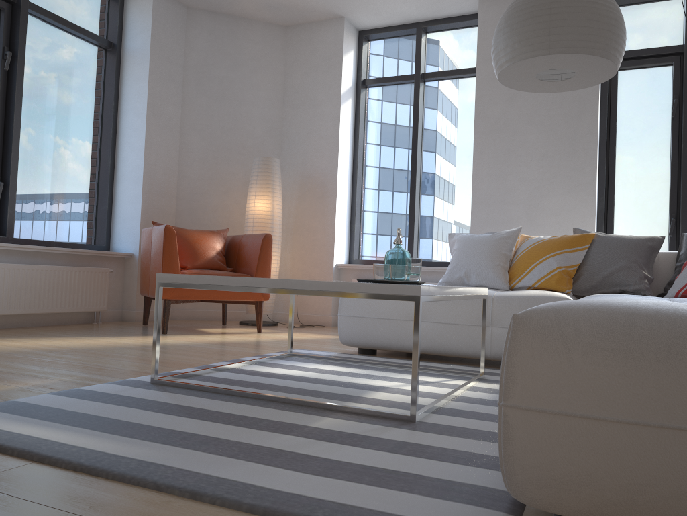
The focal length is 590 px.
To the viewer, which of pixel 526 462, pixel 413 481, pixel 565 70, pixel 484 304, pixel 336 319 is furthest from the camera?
pixel 336 319

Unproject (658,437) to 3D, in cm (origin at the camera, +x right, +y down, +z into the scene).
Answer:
(52, 30, 99)

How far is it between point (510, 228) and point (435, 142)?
4.23 ft

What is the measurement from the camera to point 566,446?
1051mm

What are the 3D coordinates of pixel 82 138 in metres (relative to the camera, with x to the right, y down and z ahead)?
(-2.29, -1.05, 5.22)

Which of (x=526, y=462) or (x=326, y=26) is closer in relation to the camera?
(x=526, y=462)

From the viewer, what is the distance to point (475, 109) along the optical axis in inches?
205

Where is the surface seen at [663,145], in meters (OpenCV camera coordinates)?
(2.69, -0.94, 4.99)

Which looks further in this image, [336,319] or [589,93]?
[336,319]

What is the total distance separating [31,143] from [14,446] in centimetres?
397

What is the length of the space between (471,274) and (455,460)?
253cm

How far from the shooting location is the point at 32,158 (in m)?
4.78

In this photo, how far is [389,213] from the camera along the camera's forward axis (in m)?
5.99

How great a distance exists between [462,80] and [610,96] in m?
1.34

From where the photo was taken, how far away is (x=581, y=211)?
4797mm

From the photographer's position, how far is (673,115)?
192 inches

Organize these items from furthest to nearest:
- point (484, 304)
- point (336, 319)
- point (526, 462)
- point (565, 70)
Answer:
1. point (336, 319)
2. point (565, 70)
3. point (484, 304)
4. point (526, 462)

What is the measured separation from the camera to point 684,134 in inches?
190

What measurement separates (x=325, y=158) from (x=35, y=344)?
3.20 m

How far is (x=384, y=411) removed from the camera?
1938 mm

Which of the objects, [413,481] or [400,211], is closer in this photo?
[413,481]

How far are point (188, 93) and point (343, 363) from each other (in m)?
3.65

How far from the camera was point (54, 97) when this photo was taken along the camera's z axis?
494cm
